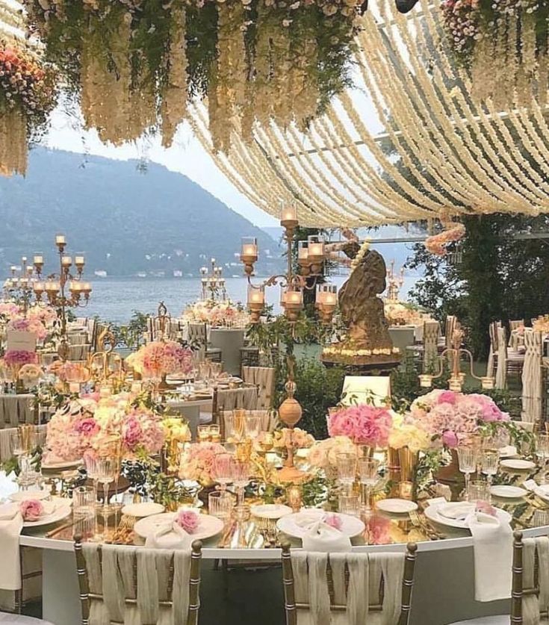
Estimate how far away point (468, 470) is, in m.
3.334
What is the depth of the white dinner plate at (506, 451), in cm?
400.8
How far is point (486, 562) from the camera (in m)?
2.906
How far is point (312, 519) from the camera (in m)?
2.973
